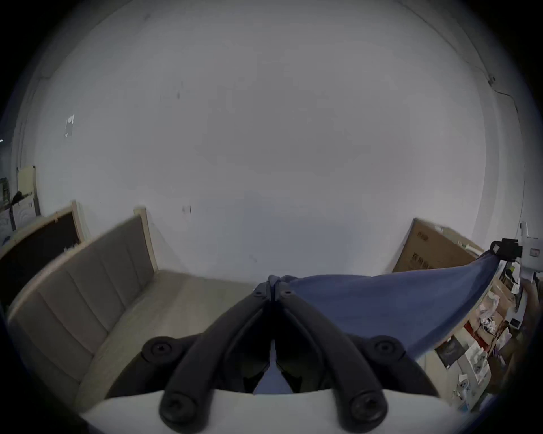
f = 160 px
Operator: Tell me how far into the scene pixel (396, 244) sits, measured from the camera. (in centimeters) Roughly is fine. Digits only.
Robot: 78
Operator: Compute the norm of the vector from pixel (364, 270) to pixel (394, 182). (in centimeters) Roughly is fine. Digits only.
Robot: 53
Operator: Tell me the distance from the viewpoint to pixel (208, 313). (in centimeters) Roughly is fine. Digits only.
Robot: 59
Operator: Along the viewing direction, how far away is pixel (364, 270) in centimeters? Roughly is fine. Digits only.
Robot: 83
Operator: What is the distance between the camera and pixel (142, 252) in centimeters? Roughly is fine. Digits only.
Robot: 65
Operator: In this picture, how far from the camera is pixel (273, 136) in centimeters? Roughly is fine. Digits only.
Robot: 59
